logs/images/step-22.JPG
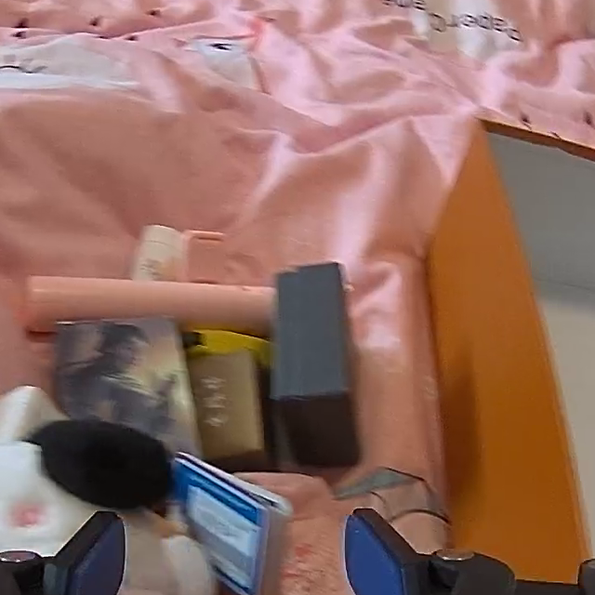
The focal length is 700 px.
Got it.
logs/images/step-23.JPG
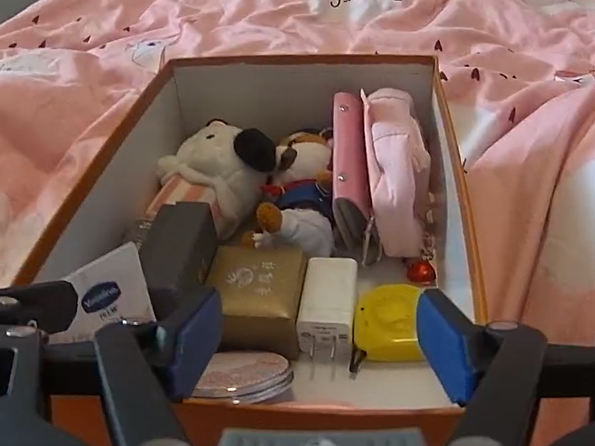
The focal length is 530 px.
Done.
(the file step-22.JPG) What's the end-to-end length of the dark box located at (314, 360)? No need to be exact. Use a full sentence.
Measured end to end, the dark box located at (314, 360) is approximately 10 cm.
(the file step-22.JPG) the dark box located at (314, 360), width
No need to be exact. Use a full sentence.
Side to side, the width of the dark box located at (314, 360) is about 4 cm.
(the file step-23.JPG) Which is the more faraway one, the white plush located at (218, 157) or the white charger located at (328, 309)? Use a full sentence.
Comparing how far the white plush located at (218, 157) and the white charger located at (328, 309) are from the camera, the farther is the white plush.
